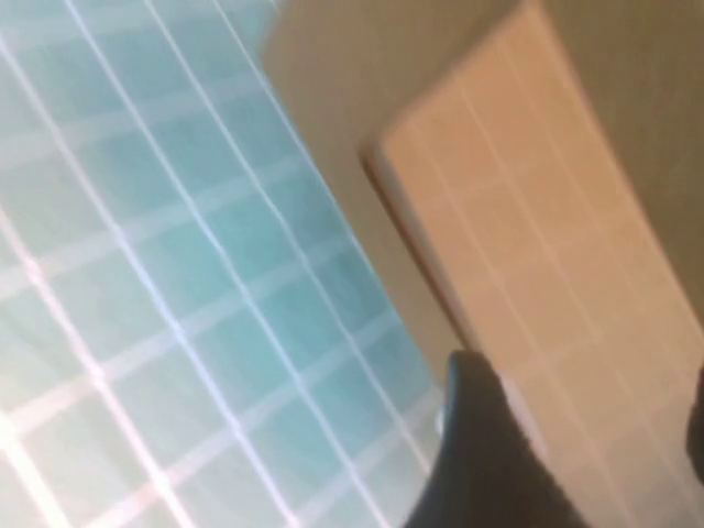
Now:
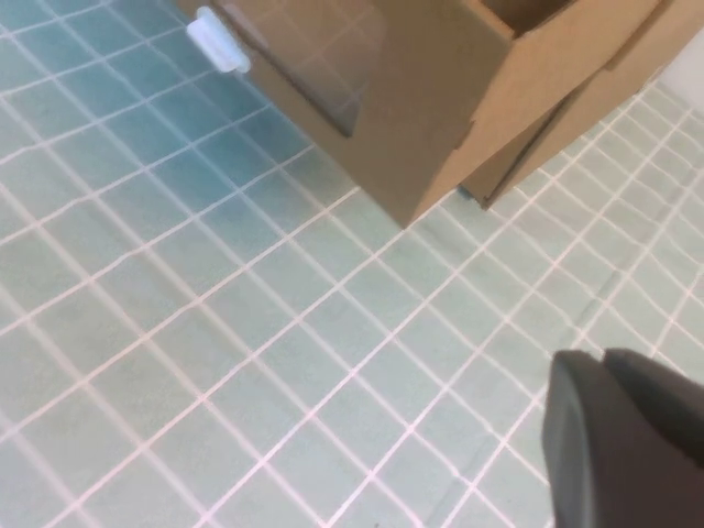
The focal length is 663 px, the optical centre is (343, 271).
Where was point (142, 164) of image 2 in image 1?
[234, 417]
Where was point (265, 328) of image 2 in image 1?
out of view
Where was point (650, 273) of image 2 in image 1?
out of view
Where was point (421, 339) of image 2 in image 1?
out of view
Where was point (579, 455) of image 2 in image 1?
on the gripper
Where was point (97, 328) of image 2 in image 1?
out of view
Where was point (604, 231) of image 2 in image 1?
out of view
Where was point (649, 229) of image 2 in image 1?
out of view
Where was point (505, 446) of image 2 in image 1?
out of view
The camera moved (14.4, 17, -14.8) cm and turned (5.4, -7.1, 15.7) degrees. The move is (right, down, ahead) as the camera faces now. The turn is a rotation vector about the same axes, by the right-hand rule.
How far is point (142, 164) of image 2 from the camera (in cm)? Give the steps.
Match in image 1: (234, 417)
Lens distortion: small
With the camera's turn undone = (234, 417) rotated by (-5.4, 7.1, -15.7) degrees = (367, 495)
Parallax in y = 495 - 164 = 331 px
Pixels from centre = 495 - 271 = 224 px
Depth = (focal length * move down - pixels from centre * move ahead) / parallax = (663 * 17 - 224 * (-14.8)) / 331 = (11271 - (-3315.2)) / 331 = 14586.2 / 331 = 44.1 cm
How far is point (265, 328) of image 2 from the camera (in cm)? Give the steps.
Match in image 1: out of view, so can't triangulate
Depth by eye: about 40.3 cm
